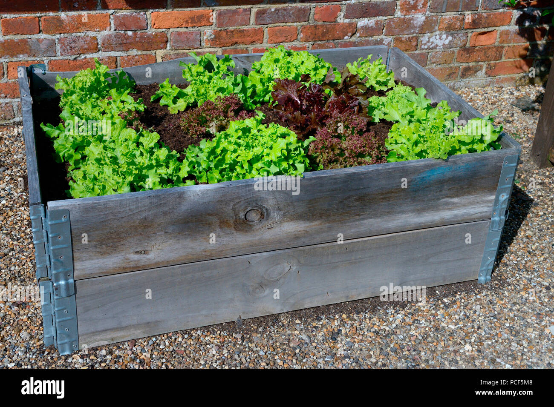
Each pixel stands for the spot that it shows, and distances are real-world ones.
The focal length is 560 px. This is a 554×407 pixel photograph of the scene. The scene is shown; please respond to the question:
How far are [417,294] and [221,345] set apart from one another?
3.82 ft

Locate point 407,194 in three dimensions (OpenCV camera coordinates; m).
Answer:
(0.67, -0.05, 2.88)

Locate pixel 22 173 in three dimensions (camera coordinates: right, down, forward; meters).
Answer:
(-1.89, -0.23, 4.14)

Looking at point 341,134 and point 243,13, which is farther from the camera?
point 243,13

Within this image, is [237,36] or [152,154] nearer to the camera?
[152,154]

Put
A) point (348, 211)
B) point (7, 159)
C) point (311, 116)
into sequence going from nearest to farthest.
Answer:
point (348, 211) < point (311, 116) < point (7, 159)

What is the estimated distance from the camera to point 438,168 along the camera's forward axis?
9.38 feet

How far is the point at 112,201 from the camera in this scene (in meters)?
2.44

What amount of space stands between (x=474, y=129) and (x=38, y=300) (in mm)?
2577

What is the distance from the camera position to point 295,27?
4742 millimetres

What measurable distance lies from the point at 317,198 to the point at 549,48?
4126mm

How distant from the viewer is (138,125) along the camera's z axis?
129 inches

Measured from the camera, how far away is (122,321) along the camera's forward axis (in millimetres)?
2773

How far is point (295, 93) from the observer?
3.57 meters

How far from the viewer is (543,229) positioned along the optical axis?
379cm

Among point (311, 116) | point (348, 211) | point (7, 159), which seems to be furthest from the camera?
point (7, 159)

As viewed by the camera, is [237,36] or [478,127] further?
[237,36]

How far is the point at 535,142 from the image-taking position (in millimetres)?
4492

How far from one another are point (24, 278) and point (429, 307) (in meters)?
2.33

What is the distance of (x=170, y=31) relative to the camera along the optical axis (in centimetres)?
449

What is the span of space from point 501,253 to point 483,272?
357 millimetres

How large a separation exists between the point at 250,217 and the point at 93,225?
2.35ft

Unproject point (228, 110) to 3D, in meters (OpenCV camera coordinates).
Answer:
(-0.30, -0.58, 3.46)
